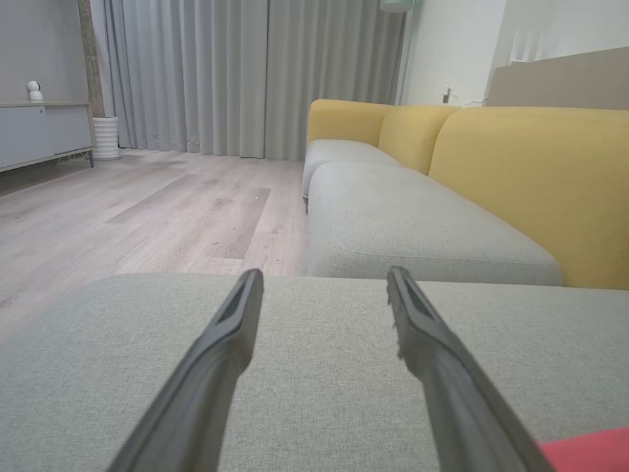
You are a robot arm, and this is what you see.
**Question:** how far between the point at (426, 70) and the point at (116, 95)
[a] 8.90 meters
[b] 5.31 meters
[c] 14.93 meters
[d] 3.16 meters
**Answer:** d

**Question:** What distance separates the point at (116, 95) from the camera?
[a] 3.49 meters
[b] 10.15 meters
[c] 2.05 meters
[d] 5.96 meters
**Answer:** a

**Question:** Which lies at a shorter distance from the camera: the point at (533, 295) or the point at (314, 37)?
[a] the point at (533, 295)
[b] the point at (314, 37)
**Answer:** a

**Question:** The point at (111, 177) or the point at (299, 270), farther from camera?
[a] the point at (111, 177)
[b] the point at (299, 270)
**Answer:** a

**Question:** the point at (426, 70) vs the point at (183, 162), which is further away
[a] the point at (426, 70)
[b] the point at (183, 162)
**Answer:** b

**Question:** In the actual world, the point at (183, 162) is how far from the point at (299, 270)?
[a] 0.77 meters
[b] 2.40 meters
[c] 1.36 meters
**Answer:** b

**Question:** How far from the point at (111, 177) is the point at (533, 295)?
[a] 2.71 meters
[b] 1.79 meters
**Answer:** a

